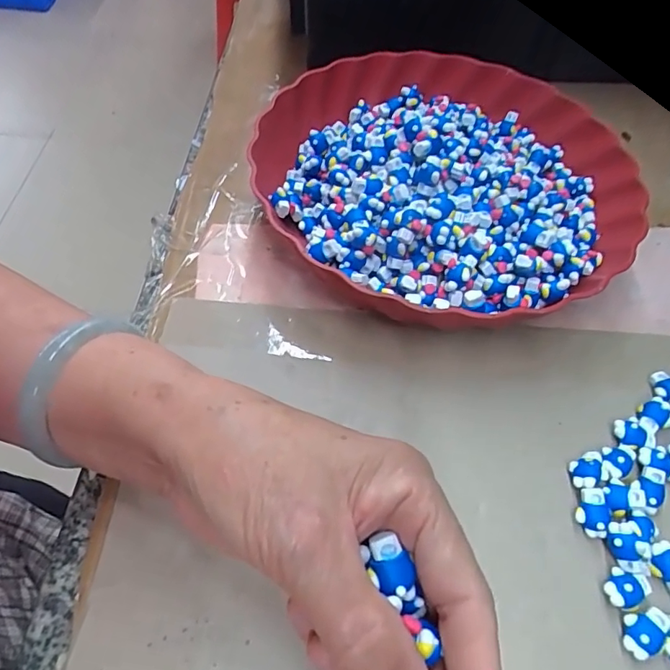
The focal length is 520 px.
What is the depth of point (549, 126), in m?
0.329
